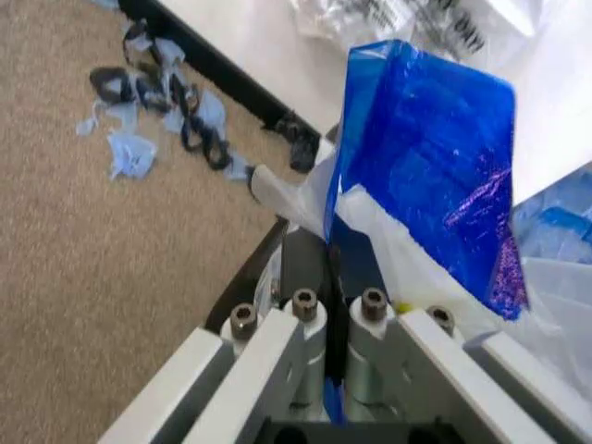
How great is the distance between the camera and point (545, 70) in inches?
19.19

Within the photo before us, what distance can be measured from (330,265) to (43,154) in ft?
1.321

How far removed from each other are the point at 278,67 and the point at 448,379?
515 mm

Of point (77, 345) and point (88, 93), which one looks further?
point (88, 93)

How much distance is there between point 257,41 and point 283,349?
49.3 centimetres

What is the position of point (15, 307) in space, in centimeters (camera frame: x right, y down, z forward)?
(-28.1, 6.4, 29.8)

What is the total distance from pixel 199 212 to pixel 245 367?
40.1 centimetres

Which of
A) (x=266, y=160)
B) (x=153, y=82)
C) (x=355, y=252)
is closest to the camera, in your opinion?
(x=355, y=252)

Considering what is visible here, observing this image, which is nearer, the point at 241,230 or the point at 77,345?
the point at 77,345

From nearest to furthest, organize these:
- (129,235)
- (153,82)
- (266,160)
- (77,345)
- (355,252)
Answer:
1. (355,252)
2. (77,345)
3. (129,235)
4. (153,82)
5. (266,160)

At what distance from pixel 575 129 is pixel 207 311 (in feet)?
2.253

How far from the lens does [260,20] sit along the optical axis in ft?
1.551

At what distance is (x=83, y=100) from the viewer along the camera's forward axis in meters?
0.401

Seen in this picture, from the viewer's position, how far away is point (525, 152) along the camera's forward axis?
1.941 ft

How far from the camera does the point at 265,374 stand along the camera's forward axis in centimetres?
6.5

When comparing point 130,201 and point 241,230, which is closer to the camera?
point 130,201

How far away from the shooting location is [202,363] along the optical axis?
6.9 cm

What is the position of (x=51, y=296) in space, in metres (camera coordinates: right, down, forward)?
(-0.260, 0.059, 0.316)

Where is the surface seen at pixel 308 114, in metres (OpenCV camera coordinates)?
(0.025, -0.157, 0.577)

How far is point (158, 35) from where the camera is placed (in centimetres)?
49.2

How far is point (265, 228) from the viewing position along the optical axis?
504 millimetres

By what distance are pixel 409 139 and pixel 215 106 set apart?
0.446m

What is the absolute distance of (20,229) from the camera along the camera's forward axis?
31.9cm
